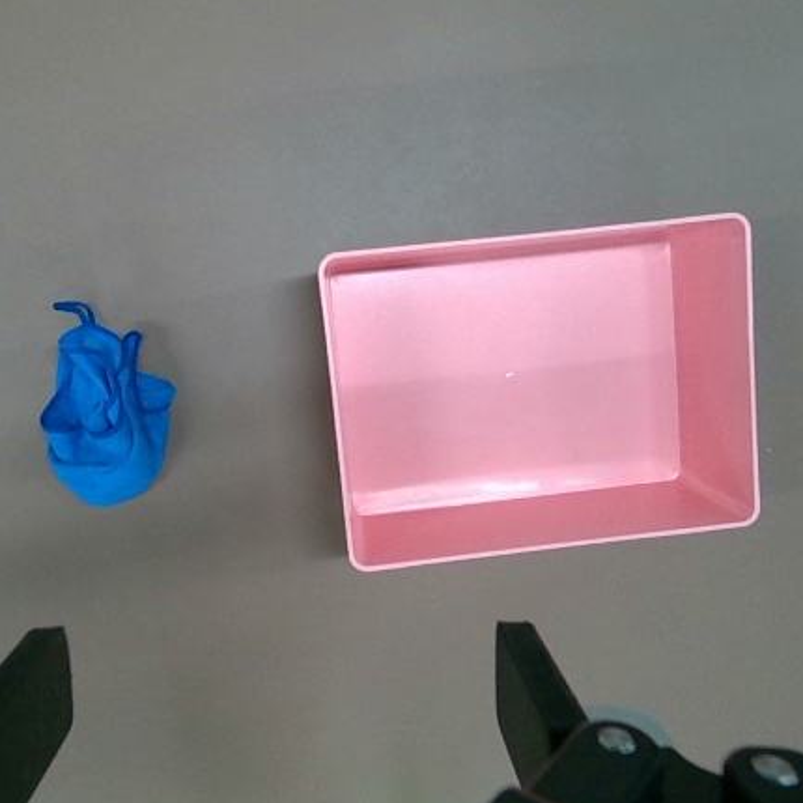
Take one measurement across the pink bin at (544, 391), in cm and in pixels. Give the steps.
Real size ≈ 33.3 cm
Edges: (334, 413), (752, 372)
Size in pixels = √((752 - 334)² + (413 - 372)²) = 420 px
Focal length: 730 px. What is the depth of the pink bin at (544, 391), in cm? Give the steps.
Distance from the camera = focal length · real size / size in pixels = 730 · 33.3 / 420 = 57.9 cm
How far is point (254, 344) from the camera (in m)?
0.625
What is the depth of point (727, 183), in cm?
61.9
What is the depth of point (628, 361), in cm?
63.4
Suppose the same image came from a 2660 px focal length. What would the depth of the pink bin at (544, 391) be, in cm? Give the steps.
Distance from the camera = focal length · real size / size in pixels = 2660 · 33.3 / 420 = 210.9 cm
